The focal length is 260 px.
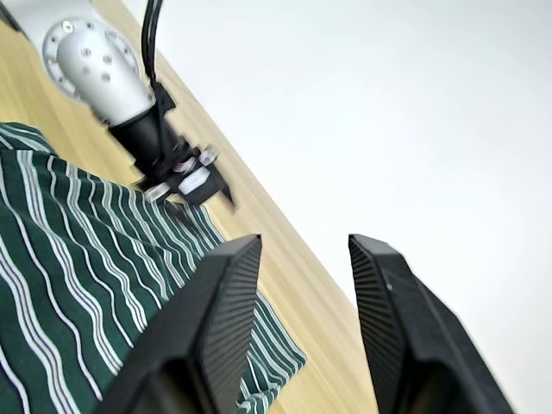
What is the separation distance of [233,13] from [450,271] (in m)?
0.861

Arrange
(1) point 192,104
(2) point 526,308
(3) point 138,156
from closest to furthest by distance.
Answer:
1. (3) point 138,156
2. (2) point 526,308
3. (1) point 192,104

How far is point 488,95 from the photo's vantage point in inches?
22.00

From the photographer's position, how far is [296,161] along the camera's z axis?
697mm

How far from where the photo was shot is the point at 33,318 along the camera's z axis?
170mm

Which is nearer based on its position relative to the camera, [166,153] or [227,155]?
[166,153]

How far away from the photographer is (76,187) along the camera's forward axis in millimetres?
258

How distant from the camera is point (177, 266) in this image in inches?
12.47

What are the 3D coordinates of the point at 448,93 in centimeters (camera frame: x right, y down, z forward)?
(37.5, -28.6, 58.1)

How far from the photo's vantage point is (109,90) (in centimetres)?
21.7

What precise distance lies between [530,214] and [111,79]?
0.756m

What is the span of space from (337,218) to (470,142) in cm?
33.1

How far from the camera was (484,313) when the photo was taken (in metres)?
0.578

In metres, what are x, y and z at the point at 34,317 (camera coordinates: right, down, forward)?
(-0.161, 0.063, 0.170)

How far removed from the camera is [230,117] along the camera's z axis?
0.745 m

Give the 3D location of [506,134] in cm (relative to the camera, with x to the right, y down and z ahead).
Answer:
(48.6, -18.7, 55.5)

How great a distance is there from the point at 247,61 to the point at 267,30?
91 millimetres

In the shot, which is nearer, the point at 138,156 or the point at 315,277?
the point at 138,156

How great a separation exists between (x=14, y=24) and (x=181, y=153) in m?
0.153

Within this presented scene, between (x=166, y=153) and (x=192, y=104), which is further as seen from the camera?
(x=192, y=104)

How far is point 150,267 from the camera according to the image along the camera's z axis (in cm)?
27.7

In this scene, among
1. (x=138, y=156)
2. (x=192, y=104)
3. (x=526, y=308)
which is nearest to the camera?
(x=138, y=156)

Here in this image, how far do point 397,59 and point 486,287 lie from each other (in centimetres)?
55.3
